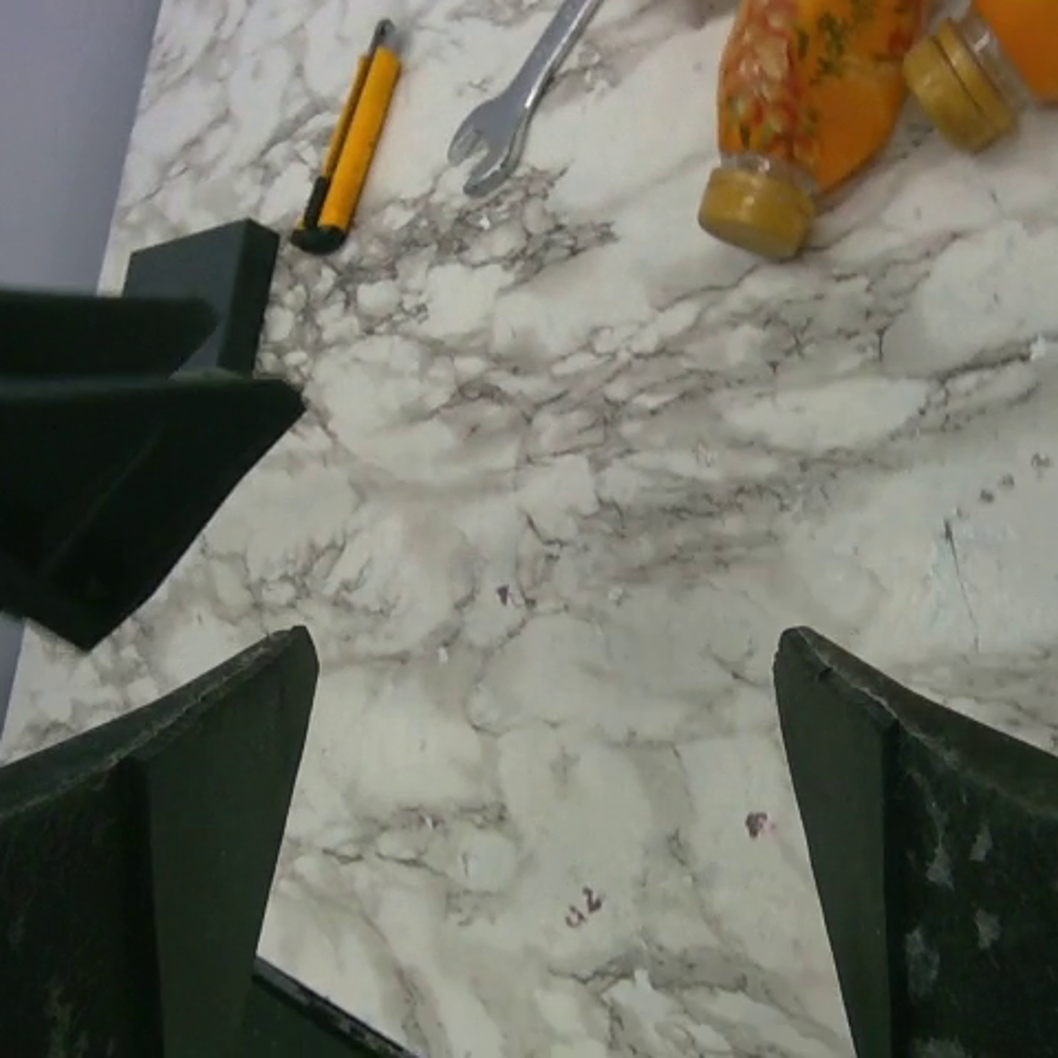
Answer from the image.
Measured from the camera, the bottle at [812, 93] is 29.2 cm away.
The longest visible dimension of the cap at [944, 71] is 4.1 cm.
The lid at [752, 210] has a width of 2.7 cm.
